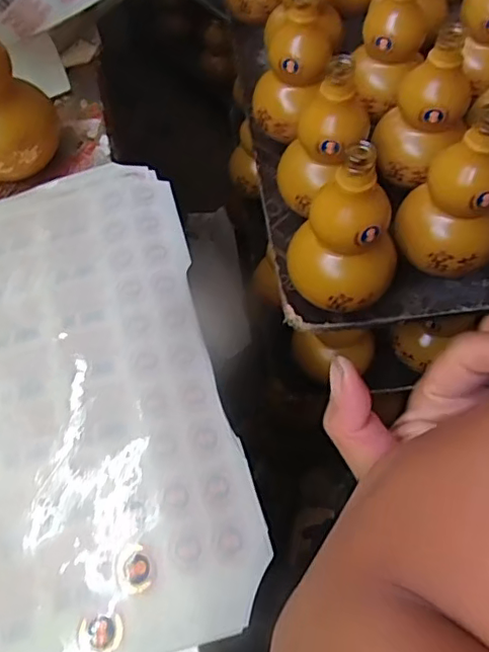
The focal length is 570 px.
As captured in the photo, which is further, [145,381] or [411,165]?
[411,165]

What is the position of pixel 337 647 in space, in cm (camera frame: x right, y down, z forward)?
(2.7, 9.4, 17.0)

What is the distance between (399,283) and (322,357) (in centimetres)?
13.7

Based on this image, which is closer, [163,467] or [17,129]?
[163,467]

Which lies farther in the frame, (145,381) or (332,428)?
(145,381)

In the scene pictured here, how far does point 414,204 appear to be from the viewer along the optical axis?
1.858ft

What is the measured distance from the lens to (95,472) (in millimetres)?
398

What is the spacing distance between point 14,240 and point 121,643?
1.104 feet

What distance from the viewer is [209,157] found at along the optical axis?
3.866 ft

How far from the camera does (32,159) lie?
0.517 metres

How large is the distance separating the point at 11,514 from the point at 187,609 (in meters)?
0.138

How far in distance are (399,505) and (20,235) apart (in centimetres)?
42.6

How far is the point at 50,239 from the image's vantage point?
1.637ft

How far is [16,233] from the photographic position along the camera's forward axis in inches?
19.83

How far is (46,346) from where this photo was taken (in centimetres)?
44.2

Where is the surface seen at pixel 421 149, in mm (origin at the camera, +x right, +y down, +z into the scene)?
(186, -187, 604)

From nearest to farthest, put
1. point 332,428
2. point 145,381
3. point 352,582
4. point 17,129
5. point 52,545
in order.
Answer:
point 352,582 < point 332,428 < point 52,545 < point 145,381 < point 17,129

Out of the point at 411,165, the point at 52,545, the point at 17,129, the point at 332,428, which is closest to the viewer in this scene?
the point at 332,428

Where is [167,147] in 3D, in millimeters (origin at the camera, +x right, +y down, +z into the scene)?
(-166, -384, 1208)

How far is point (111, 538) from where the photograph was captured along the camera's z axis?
372 millimetres

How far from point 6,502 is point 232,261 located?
2.720 feet

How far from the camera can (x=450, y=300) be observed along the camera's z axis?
0.573 meters

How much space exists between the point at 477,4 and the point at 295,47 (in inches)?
8.60
